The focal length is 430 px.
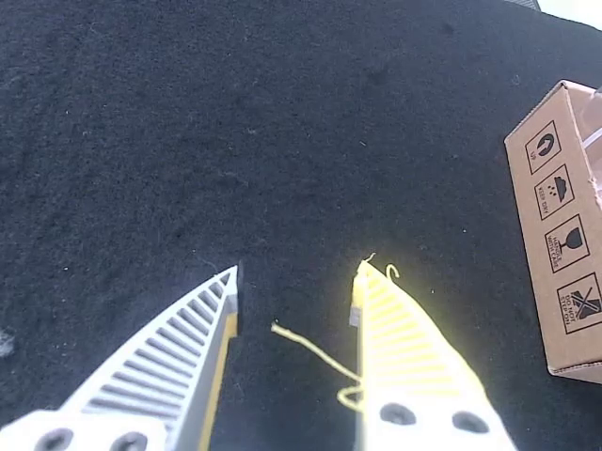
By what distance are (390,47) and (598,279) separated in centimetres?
20.3

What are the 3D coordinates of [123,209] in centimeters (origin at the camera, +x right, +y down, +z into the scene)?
(-7.8, -0.5, 20.2)

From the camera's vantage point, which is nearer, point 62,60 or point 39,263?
point 39,263

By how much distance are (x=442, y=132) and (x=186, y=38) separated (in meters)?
0.174

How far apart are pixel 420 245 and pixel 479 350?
5.8 centimetres

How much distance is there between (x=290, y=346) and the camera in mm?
188

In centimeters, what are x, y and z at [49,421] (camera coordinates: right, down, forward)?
(-4.1, 3.4, 7.3)

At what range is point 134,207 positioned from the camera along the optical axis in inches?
8.03

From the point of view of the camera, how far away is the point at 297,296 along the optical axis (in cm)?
19.9

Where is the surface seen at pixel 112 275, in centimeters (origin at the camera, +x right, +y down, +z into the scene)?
(-7.7, 2.4, 18.5)

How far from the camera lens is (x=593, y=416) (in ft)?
0.658

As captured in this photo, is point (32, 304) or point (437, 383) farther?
point (32, 304)

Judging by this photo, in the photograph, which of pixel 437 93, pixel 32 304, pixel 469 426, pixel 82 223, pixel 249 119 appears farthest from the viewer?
pixel 437 93

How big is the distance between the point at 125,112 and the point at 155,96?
2.0 cm

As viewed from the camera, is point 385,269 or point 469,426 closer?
point 469,426

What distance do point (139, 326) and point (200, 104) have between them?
0.130m

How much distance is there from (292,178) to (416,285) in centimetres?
8.5

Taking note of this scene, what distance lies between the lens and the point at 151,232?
0.199 m

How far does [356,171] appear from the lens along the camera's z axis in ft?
0.805

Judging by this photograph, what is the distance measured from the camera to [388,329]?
4.17 inches

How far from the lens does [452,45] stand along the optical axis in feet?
1.078

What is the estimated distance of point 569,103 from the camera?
234 millimetres

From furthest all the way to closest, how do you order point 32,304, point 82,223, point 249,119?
1. point 249,119
2. point 82,223
3. point 32,304
